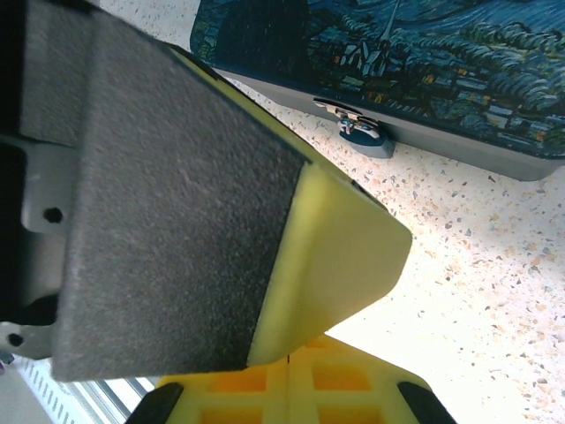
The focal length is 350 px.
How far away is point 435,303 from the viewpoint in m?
0.181

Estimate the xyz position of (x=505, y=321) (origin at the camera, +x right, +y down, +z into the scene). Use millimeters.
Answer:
(107, 52, 166)

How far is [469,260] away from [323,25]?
0.131 metres

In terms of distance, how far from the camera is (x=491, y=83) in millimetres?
107

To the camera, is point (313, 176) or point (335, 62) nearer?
point (313, 176)

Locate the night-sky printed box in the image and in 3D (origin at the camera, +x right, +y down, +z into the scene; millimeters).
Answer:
[459, 53], at (57, -53, 112)

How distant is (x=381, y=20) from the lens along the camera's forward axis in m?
0.125

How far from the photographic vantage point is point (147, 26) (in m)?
0.304

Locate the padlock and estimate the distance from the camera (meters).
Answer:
(364, 134), 0.173 meters

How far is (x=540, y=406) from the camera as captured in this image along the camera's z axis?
0.158 m

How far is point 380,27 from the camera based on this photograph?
0.409 ft

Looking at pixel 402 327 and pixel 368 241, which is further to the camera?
pixel 402 327

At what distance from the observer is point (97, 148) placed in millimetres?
47

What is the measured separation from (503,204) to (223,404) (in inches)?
6.49

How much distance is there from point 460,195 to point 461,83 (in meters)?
0.081

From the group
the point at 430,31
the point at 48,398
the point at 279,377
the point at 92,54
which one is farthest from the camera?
the point at 48,398

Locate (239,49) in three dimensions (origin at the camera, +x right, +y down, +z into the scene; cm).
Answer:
(-2.0, -7.6, 15.7)

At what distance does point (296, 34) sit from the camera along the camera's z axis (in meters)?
0.142

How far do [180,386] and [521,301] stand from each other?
0.166 m
